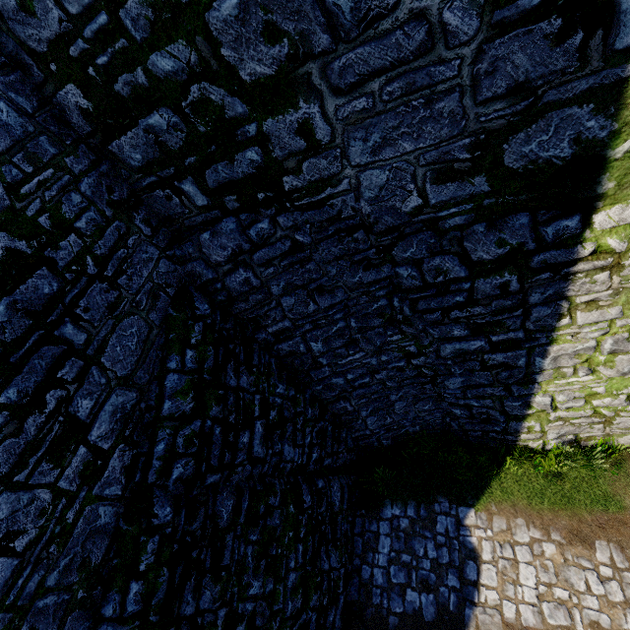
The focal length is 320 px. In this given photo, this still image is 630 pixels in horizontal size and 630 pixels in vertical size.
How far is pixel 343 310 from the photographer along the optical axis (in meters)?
5.79

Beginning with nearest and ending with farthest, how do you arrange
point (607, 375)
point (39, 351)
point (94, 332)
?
point (39, 351) → point (94, 332) → point (607, 375)

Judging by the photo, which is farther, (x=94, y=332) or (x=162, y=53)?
(x=94, y=332)

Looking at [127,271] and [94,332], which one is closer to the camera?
[94,332]

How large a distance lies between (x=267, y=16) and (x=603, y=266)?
4.99 meters

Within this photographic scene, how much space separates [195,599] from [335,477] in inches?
148

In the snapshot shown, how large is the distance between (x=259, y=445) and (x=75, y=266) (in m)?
4.00

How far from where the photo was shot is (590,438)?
22.0ft

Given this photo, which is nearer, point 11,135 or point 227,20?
point 227,20

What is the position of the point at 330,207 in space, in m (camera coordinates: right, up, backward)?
(0.22, 1.55, -4.54)

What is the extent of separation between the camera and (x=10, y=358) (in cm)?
341

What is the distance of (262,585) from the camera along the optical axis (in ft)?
17.6

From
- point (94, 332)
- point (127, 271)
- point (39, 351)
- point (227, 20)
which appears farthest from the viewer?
point (127, 271)

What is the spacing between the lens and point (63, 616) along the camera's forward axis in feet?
11.7

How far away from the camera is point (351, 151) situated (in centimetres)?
385

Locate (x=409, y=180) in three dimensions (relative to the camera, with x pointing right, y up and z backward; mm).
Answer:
(1197, 1711, -4012)

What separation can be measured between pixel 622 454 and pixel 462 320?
16.0 feet

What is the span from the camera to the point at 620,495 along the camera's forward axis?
20.0 feet

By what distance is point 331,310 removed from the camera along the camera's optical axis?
580 centimetres

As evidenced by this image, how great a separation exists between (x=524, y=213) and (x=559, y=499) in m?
6.07

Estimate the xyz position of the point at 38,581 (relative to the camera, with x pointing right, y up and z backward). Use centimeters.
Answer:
(-298, -288, -340)

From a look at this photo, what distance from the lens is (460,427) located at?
24.7 ft

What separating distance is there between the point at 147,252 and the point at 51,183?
55.3 inches
